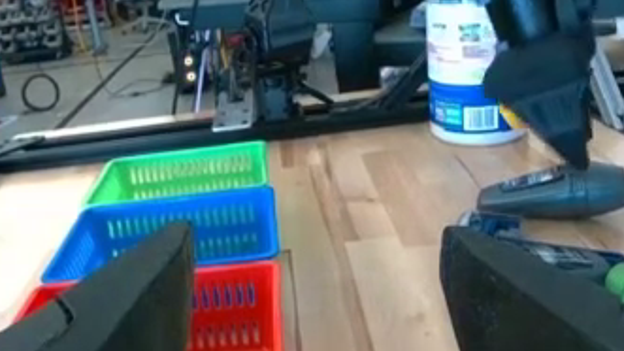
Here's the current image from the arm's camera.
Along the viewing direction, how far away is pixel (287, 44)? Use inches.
27.4 inches
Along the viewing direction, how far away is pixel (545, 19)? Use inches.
14.7 inches
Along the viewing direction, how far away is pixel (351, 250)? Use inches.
19.2 inches
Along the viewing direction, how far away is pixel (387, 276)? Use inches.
18.1 inches
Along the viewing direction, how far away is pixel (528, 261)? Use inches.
3.6 inches
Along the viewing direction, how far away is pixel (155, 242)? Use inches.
3.7 inches
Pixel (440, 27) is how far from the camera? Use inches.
25.2 inches
